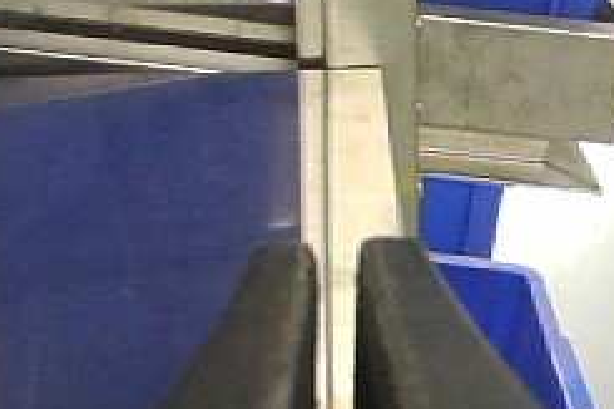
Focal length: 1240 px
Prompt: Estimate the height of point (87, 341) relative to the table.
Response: 0.000 metres

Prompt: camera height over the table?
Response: 0.248 metres

